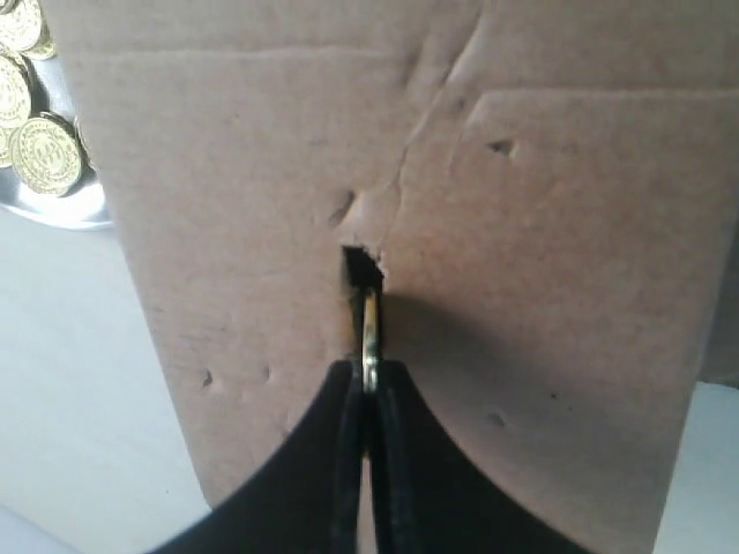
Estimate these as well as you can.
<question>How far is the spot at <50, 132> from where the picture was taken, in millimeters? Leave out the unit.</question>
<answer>269</answer>
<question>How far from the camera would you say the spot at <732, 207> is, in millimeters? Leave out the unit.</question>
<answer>95</answer>
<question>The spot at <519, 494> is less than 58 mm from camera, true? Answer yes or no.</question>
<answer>No.</answer>
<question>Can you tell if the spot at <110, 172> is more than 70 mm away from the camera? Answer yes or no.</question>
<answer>Yes.</answer>
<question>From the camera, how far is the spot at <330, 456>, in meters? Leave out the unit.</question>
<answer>0.079</answer>
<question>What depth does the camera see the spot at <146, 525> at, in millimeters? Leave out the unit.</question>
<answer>440</answer>
